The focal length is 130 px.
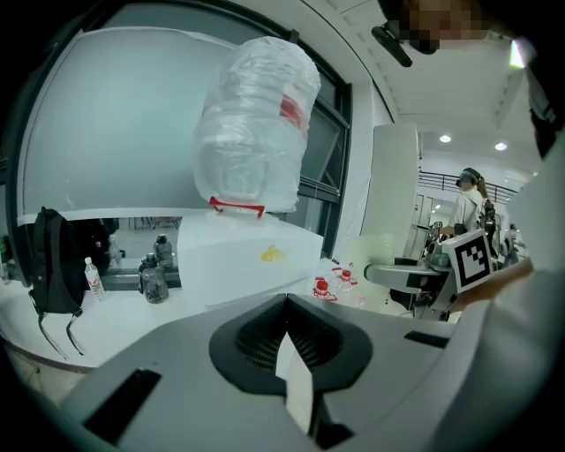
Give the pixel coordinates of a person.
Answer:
(467,204)

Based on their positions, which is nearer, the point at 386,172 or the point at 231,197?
the point at 231,197

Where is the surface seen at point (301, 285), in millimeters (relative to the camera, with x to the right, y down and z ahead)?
(41, 143, 305)

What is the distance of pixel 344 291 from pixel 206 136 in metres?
0.913

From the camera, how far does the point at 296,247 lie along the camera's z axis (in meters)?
0.257

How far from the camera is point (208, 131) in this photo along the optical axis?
184 millimetres

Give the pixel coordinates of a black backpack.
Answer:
(52, 261)

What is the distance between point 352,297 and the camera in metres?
0.682

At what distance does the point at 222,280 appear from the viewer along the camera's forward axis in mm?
177

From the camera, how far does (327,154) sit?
1312mm

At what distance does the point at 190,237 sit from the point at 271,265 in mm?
137

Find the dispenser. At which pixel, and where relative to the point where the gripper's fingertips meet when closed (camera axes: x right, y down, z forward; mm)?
[244, 256], offset (-68, -9, 81)

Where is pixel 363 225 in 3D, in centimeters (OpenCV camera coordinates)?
(75.8, -1.0, 117.5)

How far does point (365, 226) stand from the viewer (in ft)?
3.788

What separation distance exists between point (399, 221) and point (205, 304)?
52.62 inches

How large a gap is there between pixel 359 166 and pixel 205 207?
1393 millimetres

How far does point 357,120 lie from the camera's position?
1.132 meters

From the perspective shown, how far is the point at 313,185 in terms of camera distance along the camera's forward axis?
3.533ft

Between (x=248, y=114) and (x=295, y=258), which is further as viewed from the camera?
(x=295, y=258)

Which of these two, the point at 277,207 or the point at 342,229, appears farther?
the point at 342,229
